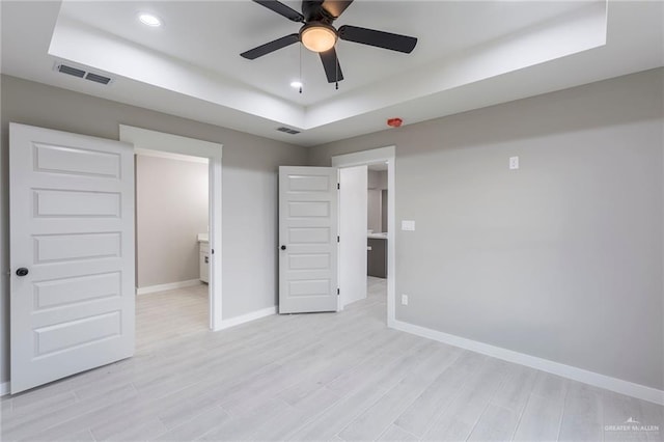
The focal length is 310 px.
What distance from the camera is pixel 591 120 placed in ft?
8.25

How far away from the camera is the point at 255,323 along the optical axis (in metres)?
3.96

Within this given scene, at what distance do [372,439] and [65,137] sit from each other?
10.7ft

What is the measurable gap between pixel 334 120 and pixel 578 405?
3327 mm

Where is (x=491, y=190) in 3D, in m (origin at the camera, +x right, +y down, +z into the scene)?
(1.59, -0.30, 3.05)

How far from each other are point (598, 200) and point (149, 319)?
201 inches

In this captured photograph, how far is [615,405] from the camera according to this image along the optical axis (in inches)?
88.2

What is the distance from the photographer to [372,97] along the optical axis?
10.3 feet

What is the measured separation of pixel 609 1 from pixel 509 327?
8.42ft

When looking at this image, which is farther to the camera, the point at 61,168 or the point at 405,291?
the point at 405,291

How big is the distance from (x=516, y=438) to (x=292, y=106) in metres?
3.65

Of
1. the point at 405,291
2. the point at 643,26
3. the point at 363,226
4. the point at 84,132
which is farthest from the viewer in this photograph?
the point at 363,226

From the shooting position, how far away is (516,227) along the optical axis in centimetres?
290

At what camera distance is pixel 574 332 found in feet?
8.54

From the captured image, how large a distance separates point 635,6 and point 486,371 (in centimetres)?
273

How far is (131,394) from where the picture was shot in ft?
7.79

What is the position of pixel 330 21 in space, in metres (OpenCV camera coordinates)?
(-0.01, -1.21, 1.85)

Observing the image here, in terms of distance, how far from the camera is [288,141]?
4.50m

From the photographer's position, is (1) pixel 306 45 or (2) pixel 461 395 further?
(2) pixel 461 395

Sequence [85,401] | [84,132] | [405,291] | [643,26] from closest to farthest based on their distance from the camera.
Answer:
1. [643,26]
2. [85,401]
3. [84,132]
4. [405,291]

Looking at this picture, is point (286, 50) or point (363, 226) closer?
point (286, 50)

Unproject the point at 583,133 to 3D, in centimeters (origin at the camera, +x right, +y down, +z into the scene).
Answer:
(210, -73, 255)

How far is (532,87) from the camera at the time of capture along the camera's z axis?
2607 mm
